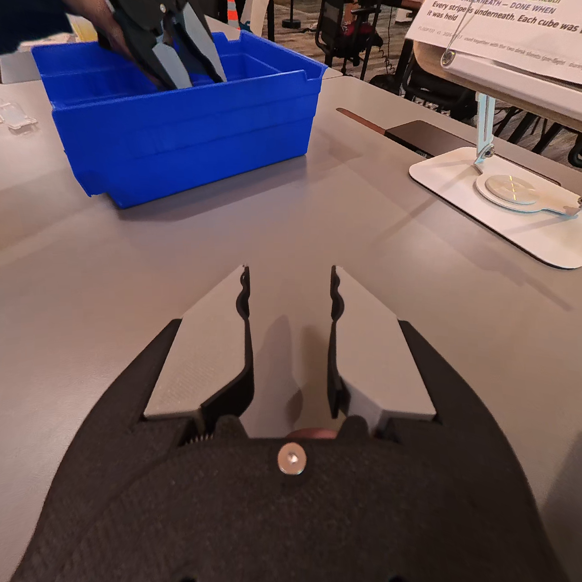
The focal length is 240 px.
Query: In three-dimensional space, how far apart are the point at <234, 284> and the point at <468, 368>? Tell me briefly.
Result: Just about 7.5 inches.
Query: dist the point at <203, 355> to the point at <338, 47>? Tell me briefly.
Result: 119.6 inches
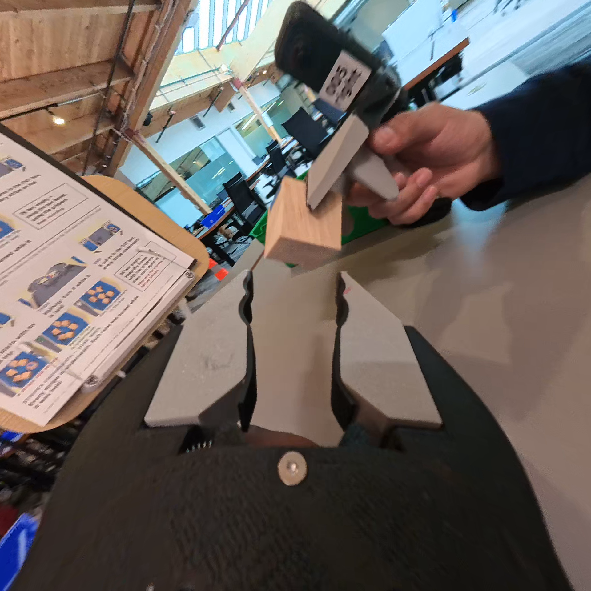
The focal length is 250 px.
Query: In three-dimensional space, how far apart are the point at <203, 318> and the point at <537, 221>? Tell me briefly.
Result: Just about 11.0 inches.
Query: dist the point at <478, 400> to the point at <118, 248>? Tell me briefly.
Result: 18.3 inches
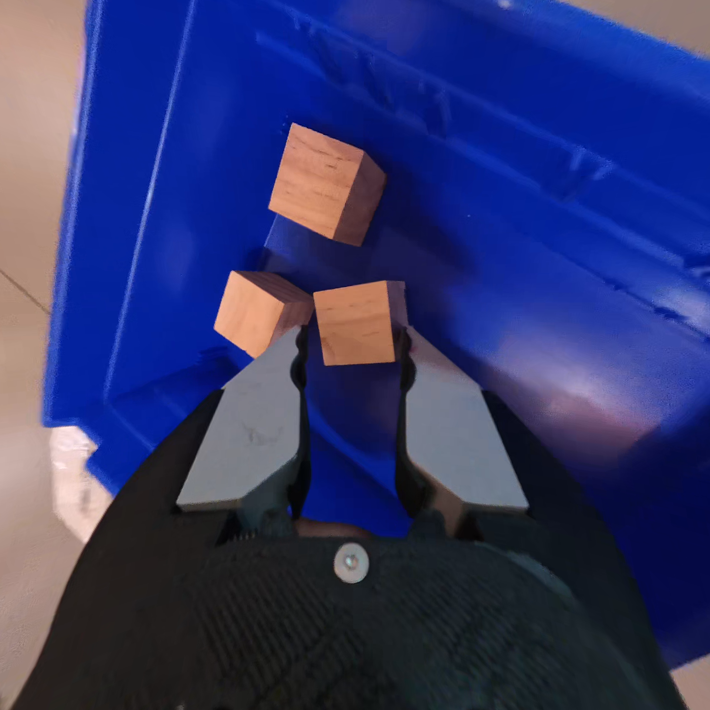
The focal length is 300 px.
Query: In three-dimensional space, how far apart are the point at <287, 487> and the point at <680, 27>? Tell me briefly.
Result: Just about 8.5 inches.
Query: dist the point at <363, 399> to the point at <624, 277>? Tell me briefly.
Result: 5.7 inches
